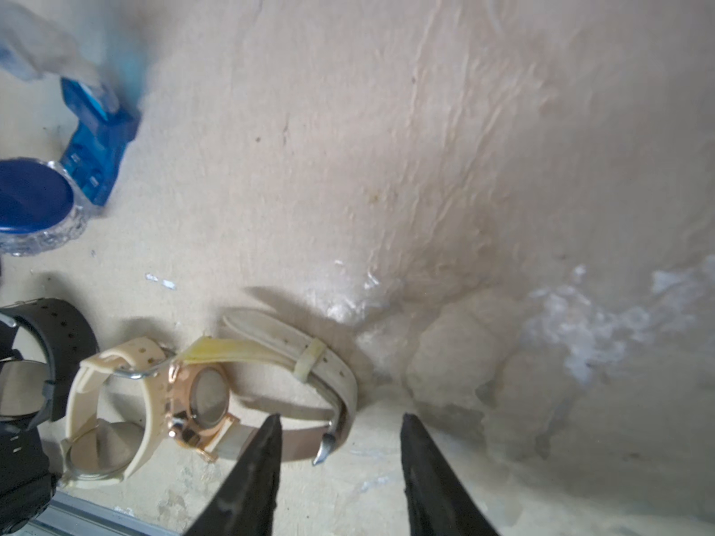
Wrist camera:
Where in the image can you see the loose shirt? I can't spot any loose shirt.
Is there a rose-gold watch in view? Yes
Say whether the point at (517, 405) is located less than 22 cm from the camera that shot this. Yes
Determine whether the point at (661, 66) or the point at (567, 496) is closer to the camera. The point at (661, 66)
